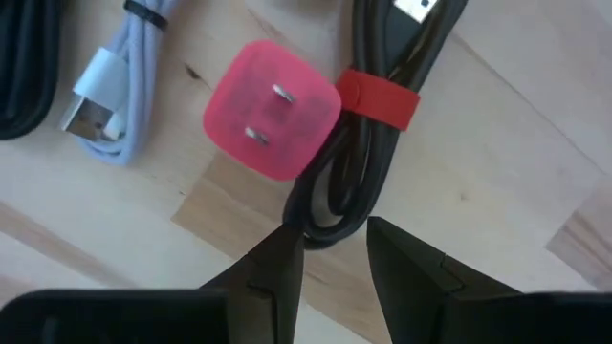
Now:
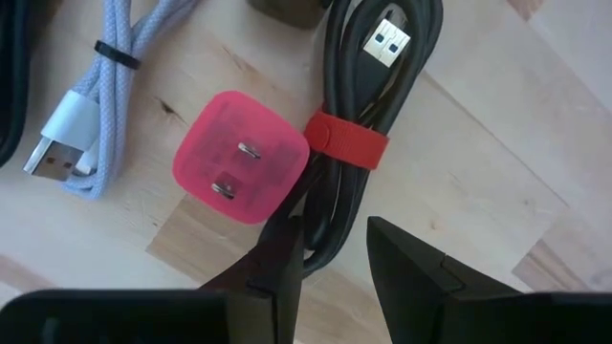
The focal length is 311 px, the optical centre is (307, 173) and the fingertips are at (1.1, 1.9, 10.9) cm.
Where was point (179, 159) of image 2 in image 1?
[210, 110]
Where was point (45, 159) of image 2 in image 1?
[78, 116]
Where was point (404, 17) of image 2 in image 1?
out of view
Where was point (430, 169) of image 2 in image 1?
[461, 136]
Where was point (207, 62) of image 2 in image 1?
[233, 25]
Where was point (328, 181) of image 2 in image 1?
[357, 142]
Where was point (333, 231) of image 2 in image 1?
[361, 194]
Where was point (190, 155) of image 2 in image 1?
[222, 104]
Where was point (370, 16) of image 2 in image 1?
out of view
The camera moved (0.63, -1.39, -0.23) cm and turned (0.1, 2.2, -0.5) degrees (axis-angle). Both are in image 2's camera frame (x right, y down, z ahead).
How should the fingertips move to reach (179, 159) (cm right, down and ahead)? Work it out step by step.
Same point in image 1: (210, 110)
Lens distortion: small
Without the rotation = (210, 110) rotated by (-0.1, -2.2, 0.5) degrees = (197, 109)
Disparity in y = 109 - 159 = -50 px
Pixels from centre = 109 - 173 = -64 px
Depth = (focal length * move down - pixels from centre * move ahead) / disparity = (311 * (-1.39) - (-64) * (-0.23)) / (-50) = (-432.29 - 14.72) / (-50) = -447.01 / (-50) = 8.9 cm
Right of the camera = (x - centre x) * depth / focal length = (179 - 307) * 8.9 / 311 = -3.7 cm
Down from the camera = (y - centre y) * depth / focal length = (159 - 173) * 8.9 / 311 = -0.4 cm
From the fingertips = (right, down, depth) - fingertips = (-3.7, -0.4, 8.9) - (1.1, 1.9, 10.9) = (-4.8, -2.3, -2.0) cm
Would closing now pinch that exact spot? no
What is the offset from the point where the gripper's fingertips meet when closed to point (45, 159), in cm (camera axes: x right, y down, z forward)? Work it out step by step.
Same point in image 1: (78, 116)
Lens distortion: small
Without the rotation = (78, 116) rotated by (-0.1, -2.2, 0.5) degrees = (60, 113)
Disparity in y = 113 - 159 = -46 px
Pixels from centre = 113 - 173 = -60 px
Depth = (focal length * move down - pixels from centre * move ahead) / disparity = (311 * (-1.39) - (-60) * (-0.23)) / (-46) = (-432.29 - 13.8) / (-46) = -446.09 / (-46) = 9.7 cm
Right of the camera = (x - centre x) * depth / focal length = (45 - 307) * 9.7 / 311 = -8.2 cm
Down from the camera = (y - centre y) * depth / focal length = (159 - 173) * 9.7 / 311 = -0.4 cm
From the fingertips = (right, down, depth) - fingertips = (-8.2, -0.4, 9.7) - (1.1, 1.9, 10.9) = (-9.3, -2.3, -1.2) cm
Would closing now pinch that exact spot? no
